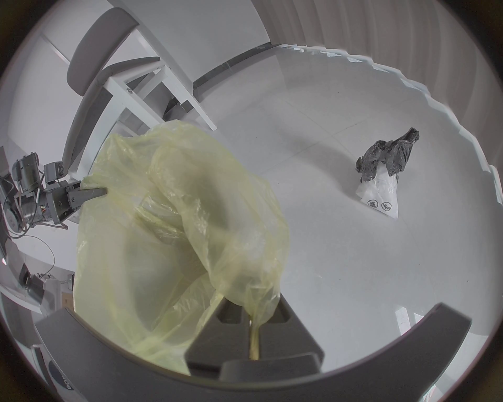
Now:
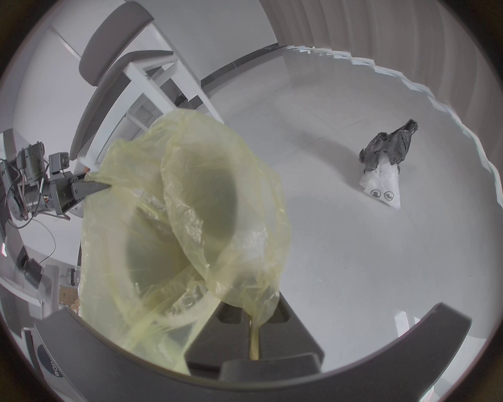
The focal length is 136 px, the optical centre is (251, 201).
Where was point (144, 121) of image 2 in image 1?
[135, 129]
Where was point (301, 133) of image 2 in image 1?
[296, 138]
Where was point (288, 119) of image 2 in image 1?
[281, 122]
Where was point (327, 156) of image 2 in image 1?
[323, 163]
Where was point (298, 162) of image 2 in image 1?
[292, 170]
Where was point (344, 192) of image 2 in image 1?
[340, 201]
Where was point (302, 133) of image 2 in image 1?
[296, 138]
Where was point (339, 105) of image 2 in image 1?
[334, 106]
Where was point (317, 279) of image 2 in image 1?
[312, 291]
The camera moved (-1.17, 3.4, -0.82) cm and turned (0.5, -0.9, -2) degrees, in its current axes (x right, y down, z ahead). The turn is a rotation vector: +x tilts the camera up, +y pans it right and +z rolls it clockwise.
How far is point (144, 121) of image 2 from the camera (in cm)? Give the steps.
Same point in image 1: (135, 129)
Lens distortion: too large to triangulate
Depth by eye ≈ 91.9 cm
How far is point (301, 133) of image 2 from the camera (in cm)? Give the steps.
Same point in image 1: (296, 138)
Lens distortion: too large to triangulate
Depth by eye ≈ 42.8 cm
